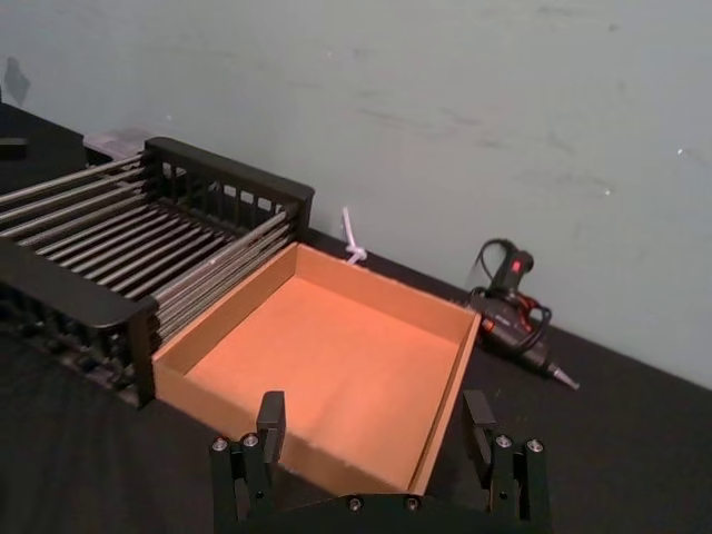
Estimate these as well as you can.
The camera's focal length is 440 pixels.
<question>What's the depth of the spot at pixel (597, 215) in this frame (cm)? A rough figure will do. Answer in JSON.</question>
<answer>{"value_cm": 43}</answer>
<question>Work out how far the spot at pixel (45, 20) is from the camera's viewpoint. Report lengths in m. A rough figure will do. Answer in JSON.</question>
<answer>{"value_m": 0.65}</answer>
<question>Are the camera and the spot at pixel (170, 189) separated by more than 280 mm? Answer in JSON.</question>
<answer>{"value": true}</answer>
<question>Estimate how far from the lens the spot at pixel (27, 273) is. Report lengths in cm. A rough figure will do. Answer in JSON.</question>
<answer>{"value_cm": 28}</answer>
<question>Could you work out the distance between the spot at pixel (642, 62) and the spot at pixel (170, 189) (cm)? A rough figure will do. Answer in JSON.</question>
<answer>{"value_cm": 50}</answer>
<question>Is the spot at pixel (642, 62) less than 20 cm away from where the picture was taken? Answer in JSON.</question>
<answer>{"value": false}</answer>
